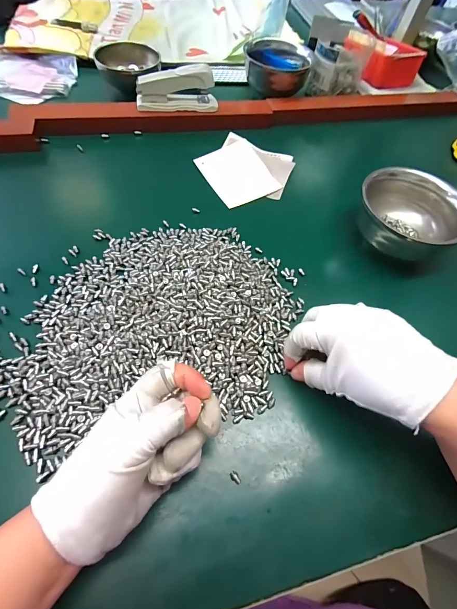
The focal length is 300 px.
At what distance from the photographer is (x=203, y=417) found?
19.5 centimetres

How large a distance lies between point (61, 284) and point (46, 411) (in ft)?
0.442

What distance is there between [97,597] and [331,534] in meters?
0.170

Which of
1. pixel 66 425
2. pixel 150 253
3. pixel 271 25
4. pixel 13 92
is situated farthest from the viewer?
pixel 271 25

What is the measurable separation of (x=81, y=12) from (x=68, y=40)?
0.468 feet

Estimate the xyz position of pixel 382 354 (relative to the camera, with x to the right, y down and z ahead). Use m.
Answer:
(0.112, 0.036, 0.215)

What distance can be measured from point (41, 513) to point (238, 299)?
222 mm

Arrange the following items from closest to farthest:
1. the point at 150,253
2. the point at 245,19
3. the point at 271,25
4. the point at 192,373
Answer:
the point at 192,373
the point at 150,253
the point at 271,25
the point at 245,19

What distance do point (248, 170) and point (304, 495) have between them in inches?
16.09

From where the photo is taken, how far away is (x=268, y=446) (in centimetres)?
25.4

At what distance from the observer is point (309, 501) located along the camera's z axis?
0.236m

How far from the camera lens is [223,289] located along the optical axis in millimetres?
315

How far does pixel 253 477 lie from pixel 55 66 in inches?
29.12

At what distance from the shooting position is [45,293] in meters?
0.309

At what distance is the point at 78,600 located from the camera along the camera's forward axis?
19.3cm

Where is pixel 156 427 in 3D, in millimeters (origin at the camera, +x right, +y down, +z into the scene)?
(-42, 73, 175)

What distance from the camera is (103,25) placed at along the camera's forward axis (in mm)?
650

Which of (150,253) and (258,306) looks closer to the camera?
(258,306)

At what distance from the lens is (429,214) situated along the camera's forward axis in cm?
36.8

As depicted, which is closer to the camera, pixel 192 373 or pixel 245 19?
pixel 192 373

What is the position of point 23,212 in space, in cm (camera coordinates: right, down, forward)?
(-25.2, -11.4, 36.4)

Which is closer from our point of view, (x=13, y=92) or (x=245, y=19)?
(x=13, y=92)

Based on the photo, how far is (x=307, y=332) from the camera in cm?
24.3
